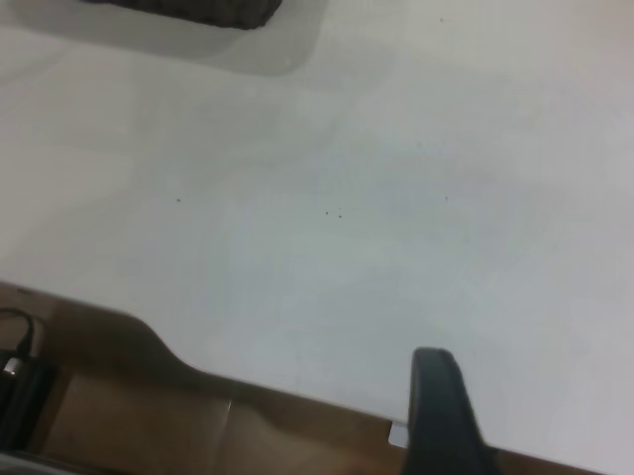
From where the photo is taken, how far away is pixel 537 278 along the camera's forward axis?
427 mm

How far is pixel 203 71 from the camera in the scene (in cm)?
47.6

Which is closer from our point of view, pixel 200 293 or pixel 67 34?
pixel 200 293

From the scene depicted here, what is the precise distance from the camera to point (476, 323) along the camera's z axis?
41.6 cm

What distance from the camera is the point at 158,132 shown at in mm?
458

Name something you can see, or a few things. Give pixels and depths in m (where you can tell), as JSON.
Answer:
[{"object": "black basket", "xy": [198, 11]}, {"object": "white table", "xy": [377, 198], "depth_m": 0.444}]

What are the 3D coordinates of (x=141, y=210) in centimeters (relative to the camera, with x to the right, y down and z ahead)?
(-12.4, -2.4, 43.8)

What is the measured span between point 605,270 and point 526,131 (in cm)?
11.9

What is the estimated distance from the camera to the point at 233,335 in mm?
410

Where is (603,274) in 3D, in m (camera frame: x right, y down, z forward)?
(0.206, 0.023, 0.429)

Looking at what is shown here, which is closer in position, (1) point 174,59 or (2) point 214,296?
(2) point 214,296

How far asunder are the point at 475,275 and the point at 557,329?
0.065 m

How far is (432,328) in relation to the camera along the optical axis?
41.4 centimetres

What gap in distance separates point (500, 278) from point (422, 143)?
117 millimetres

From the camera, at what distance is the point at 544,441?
0.392 m

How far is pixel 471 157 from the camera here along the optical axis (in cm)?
45.6

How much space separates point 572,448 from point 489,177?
194mm
